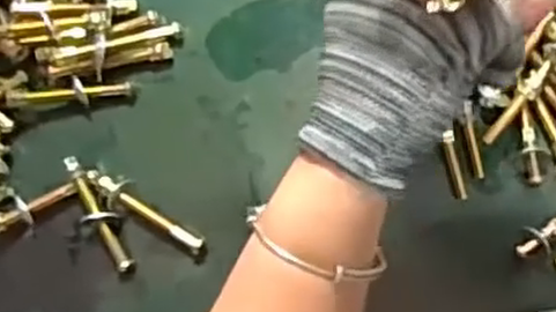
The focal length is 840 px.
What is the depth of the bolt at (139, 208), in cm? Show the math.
Edge pixels: (88, 172), (205, 248)
Physical size ≈ 8.0 cm
Size in the image = √((205 - 88)² + (248 - 172)²) = 140 px
Depth = focal length · physical size / size in the image = 840 · 8.0 / 140 = 48.0 cm
